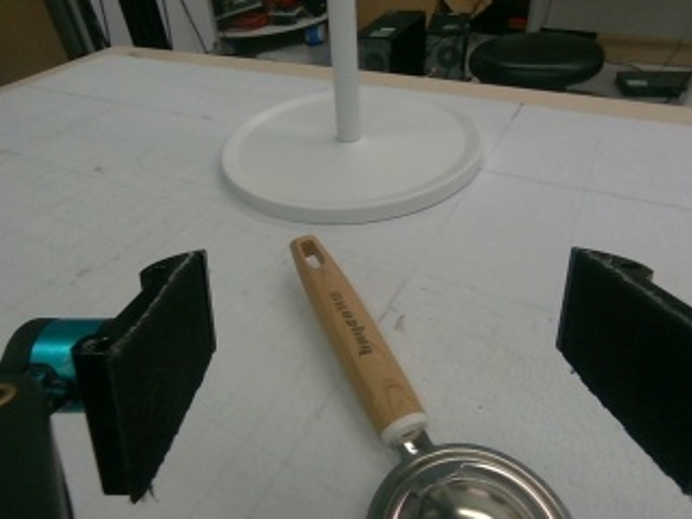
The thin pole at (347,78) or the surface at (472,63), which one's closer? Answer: The thin pole at (347,78).
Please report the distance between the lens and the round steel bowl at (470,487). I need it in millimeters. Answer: 162 millimeters.
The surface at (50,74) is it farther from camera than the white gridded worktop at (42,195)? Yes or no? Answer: Yes.
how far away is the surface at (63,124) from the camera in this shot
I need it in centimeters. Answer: 48.3 centimeters.
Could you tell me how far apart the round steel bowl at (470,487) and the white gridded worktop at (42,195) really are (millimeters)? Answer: 374 millimeters.
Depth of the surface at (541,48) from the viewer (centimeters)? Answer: 113.9 centimeters.
